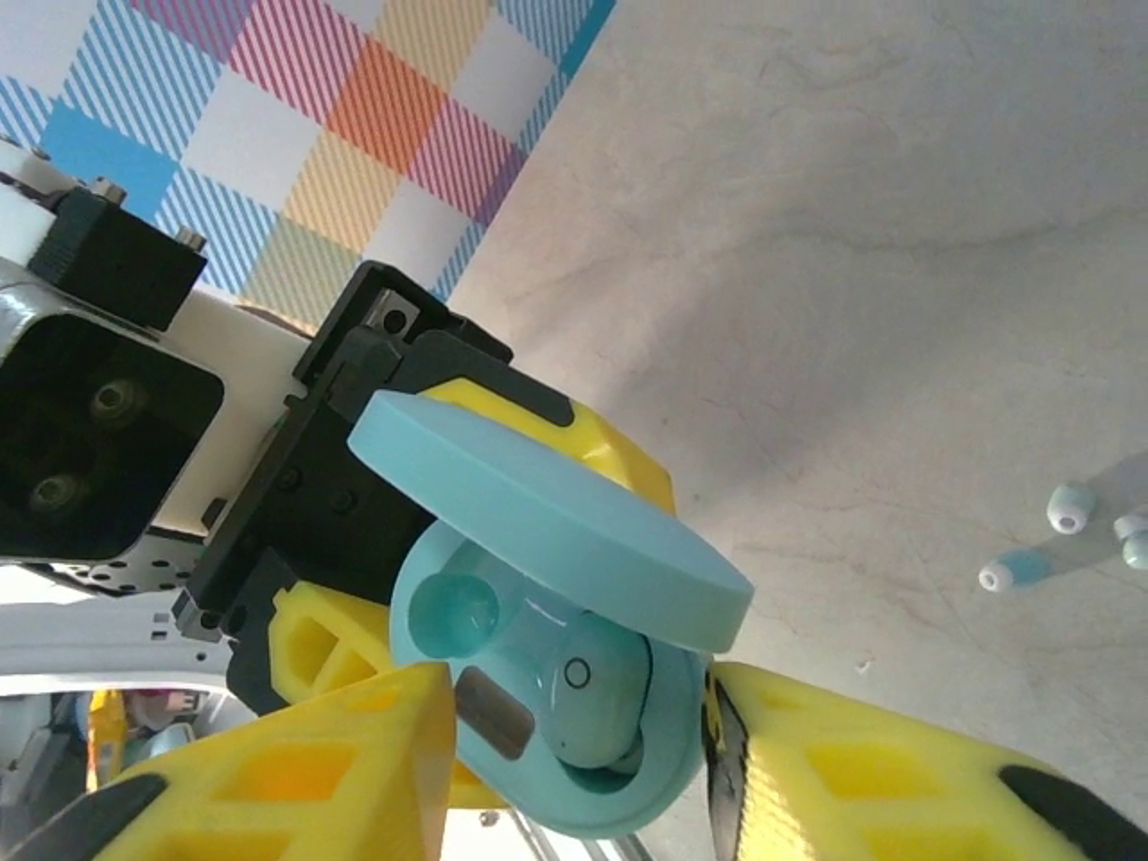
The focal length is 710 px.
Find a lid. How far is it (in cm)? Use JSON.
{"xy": [587, 539], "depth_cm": 7.2}
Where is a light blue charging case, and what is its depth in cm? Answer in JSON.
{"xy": [540, 551], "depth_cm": 7.2}
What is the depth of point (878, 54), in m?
0.439
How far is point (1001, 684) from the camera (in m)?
0.306
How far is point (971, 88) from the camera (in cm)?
39.0
